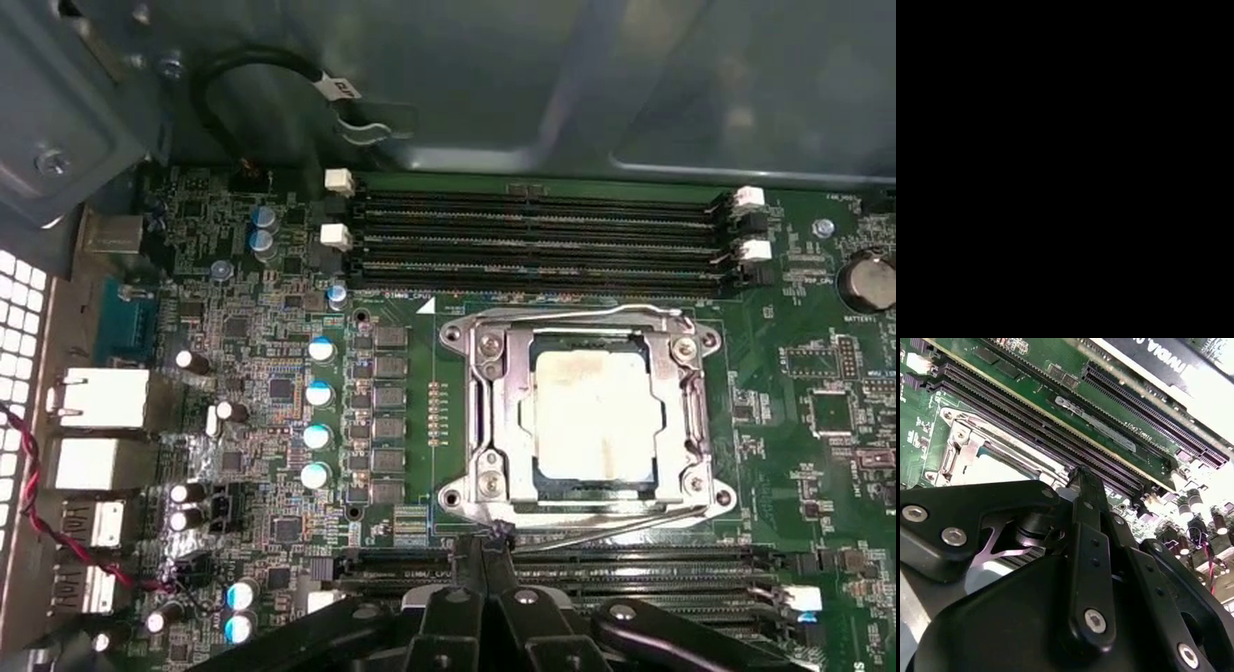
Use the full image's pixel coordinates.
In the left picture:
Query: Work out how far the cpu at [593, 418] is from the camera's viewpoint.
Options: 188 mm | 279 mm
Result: 188 mm
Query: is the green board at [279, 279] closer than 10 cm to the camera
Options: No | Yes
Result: No
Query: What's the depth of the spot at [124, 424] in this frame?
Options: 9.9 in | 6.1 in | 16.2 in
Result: 6.1 in
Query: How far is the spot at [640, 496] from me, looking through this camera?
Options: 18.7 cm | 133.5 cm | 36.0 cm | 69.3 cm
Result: 18.7 cm
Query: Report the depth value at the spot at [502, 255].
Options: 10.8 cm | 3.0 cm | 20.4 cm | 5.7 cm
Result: 20.4 cm
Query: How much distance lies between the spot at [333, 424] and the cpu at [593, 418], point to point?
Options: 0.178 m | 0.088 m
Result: 0.088 m
